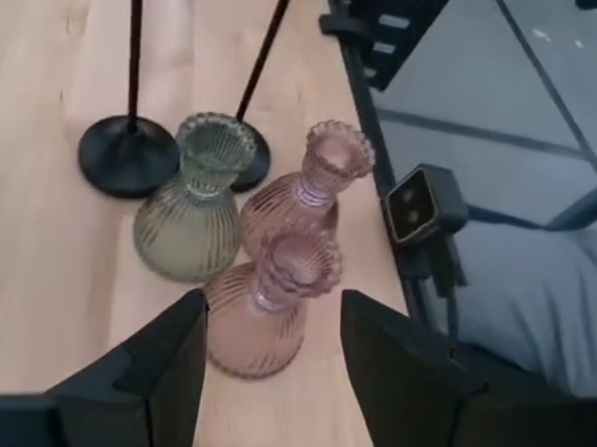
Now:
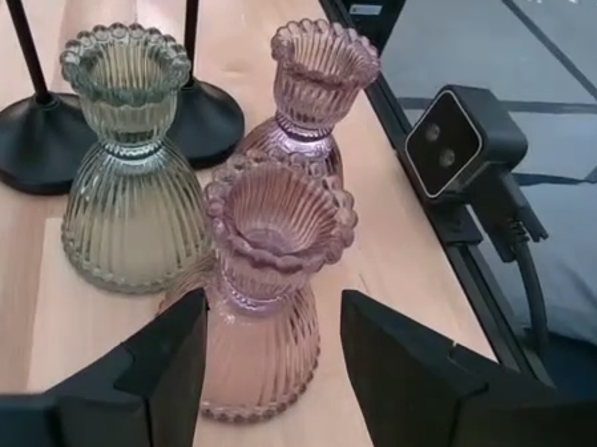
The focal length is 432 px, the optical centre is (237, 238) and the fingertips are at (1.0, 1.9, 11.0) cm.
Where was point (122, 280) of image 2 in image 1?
[176, 272]
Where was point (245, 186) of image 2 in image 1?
[281, 242]
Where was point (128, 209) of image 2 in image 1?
[188, 226]
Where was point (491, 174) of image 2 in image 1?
[439, 235]
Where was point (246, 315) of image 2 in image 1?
[263, 310]
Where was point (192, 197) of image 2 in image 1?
[232, 222]
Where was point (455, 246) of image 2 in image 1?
[409, 279]
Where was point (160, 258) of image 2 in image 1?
[203, 261]
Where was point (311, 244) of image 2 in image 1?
[315, 280]
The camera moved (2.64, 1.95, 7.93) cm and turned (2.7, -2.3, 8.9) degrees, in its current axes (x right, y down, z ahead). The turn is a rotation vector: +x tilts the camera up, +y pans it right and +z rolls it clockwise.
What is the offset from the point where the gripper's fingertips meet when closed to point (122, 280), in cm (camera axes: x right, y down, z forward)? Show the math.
Same point in image 1: (176, 272)
Lens distortion: small
Without the rotation = (176, 272) rotated by (-2.7, 2.3, -8.9) degrees = (201, 300)
Parallax in x = 201 - 122 = 79 px
Pixels from centre = 201 - 237 = -36 px
Depth = (focal length × move right - pixels from centre × move ahead) / parallax = (432 × 2.64 - (-36) × 7.93) / 79 = (1140.48 - (-285.48)) / 79 = 1425.96 / 79 = 18.1 cm
Right of the camera = (x - centre x) × depth / focal length = (122 - 237) × 18.1 / 432 = -4.8 cm
Down from the camera = (y - centre y) × depth / focal length = (280 - 238) × 18.1 / 432 = 1.8 cm
Offset = (right, down, depth) - fingertips = (-4.8, 1.8, 18.1) - (1.0, 1.9, 11.0) = (-5.8, -0.1, 7.1) cm
Is that point where the fingertips would close? no
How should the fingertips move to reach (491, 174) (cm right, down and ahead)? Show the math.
Same point in image 1: (439, 235)
Lens distortion: small
Without the rotation = (439, 235) rotated by (-2.7, 2.3, -8.9) degrees = (459, 222)
Parallax in y = 222 - 174 = 48 px
Pixels from centre = 222 - 238 = -16 px
Depth = (focal length × move down - pixels from centre × move ahead) / parallax = (432 × 1.95 - (-16) × 7.93) / 48 = (842.4 - (-126.88)) / 48 = 969.28 / 48 = 20.2 cm
Right of the camera = (x - centre x) × depth / focal length = (491 - 237) × 20.2 / 432 = 11.9 cm
Down from the camera = (y - centre y) × depth / focal length = (174 - 238) × 20.2 / 432 = -3.0 cm
Offset = (right, down, depth) - fingertips = (11.9, -3.0, 20.2) - (1.0, 1.9, 11.0) = (10.9, -4.9, 9.2) cm
Is that point where the fingertips would close? no
